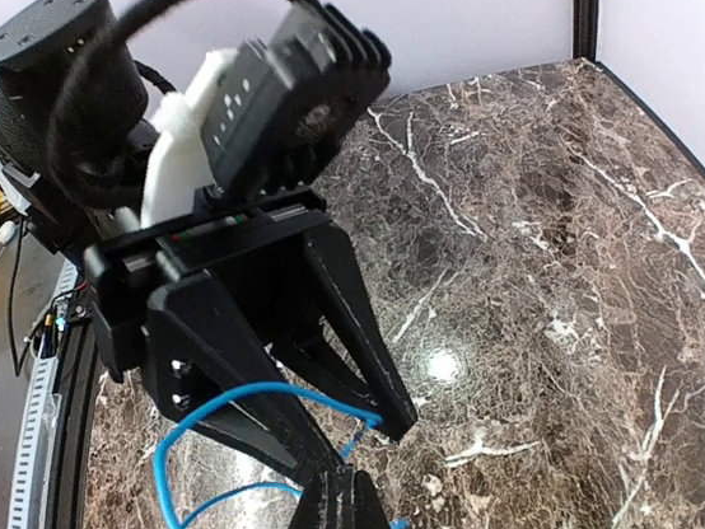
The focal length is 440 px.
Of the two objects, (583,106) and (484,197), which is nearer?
(484,197)

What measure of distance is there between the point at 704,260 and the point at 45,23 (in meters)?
0.497

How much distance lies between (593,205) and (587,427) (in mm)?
223

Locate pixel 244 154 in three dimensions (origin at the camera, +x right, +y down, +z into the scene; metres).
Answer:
(-0.026, -0.027, 0.101)

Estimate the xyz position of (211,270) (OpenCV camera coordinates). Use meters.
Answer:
(-0.043, 0.002, 0.130)

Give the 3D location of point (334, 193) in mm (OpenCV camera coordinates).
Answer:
(-21, -79, 488)

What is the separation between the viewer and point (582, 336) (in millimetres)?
318

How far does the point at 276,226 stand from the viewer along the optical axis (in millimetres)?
154

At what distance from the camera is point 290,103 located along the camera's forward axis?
0.088 m

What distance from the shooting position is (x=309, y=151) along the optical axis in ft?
0.385

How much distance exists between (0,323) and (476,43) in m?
0.843

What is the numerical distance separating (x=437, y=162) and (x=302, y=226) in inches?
13.94

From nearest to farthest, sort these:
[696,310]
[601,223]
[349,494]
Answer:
[349,494] → [696,310] → [601,223]

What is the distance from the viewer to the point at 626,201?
382mm

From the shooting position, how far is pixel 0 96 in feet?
0.394

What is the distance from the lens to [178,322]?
11.4 cm

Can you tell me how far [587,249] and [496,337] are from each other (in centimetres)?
12.5

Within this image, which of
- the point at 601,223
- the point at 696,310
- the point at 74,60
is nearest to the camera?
the point at 74,60

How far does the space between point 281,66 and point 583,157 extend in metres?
0.448

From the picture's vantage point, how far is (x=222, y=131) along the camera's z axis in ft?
0.337

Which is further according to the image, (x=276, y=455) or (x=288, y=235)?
(x=288, y=235)

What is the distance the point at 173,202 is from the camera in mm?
136

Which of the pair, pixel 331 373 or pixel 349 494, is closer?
pixel 349 494
